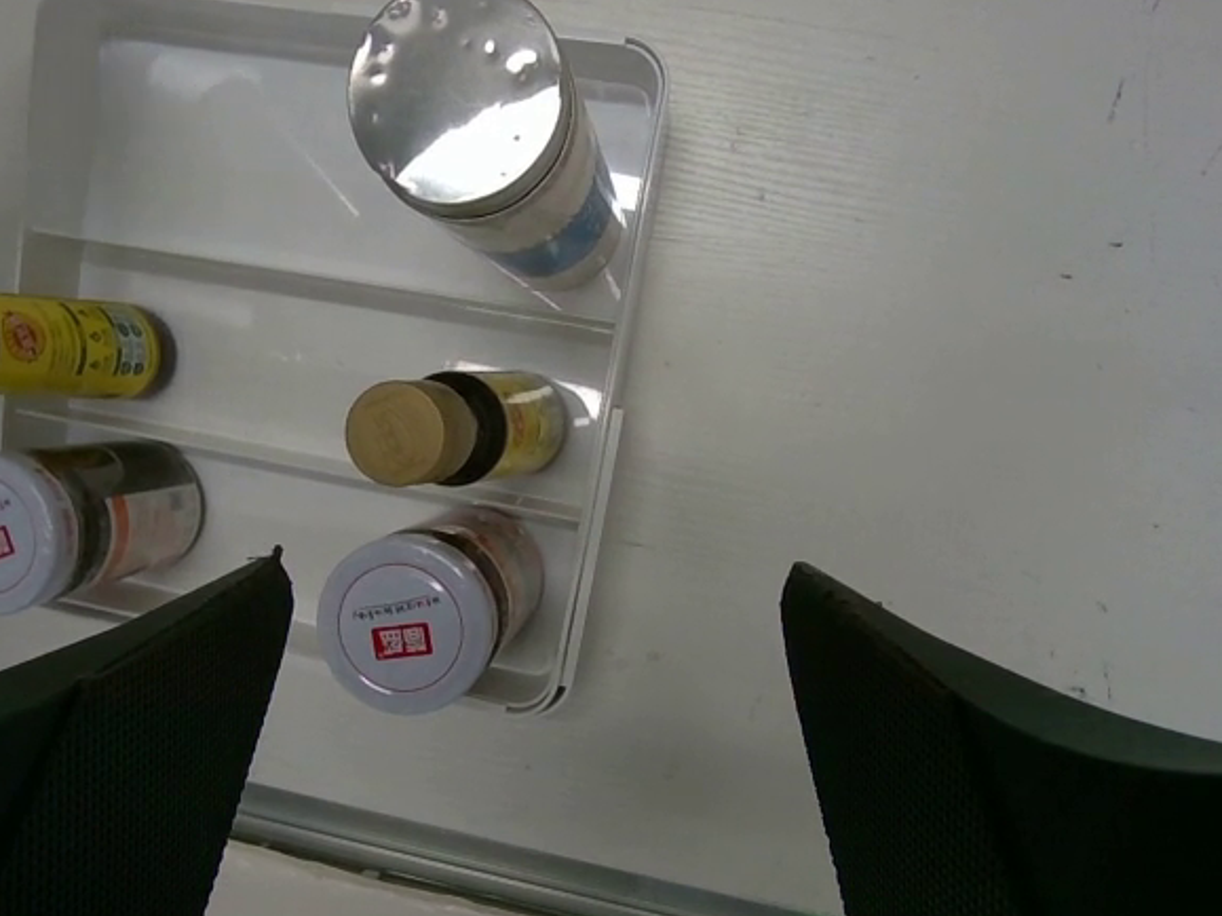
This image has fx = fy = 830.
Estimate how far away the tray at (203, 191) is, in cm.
36.2
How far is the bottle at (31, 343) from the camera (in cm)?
31.5
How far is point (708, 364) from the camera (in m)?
0.36
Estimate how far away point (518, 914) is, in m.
0.40
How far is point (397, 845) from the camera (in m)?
0.41
